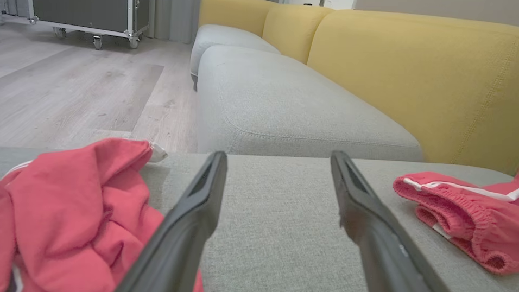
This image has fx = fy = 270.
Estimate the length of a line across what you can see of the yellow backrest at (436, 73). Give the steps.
Real size ~ 41.8 cm
Edges: (425, 154), (445, 18)
Size in the image = sqrt((445 - 425)**2 + (154 - 18)**2) = 137 px
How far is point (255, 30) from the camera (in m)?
2.526
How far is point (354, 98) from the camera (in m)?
0.903
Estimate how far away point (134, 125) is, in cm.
111.2
